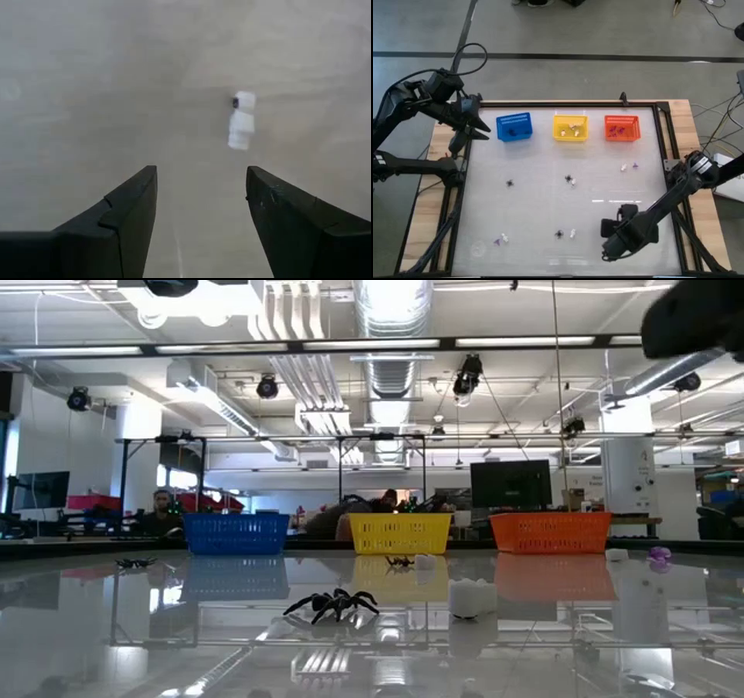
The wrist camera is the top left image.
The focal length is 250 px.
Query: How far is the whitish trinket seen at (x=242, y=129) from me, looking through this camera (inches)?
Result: 6.4
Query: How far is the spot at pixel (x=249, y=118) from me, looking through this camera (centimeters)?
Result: 16.2
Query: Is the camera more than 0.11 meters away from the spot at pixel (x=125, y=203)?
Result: No.
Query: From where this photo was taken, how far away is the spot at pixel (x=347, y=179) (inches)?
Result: 7.4
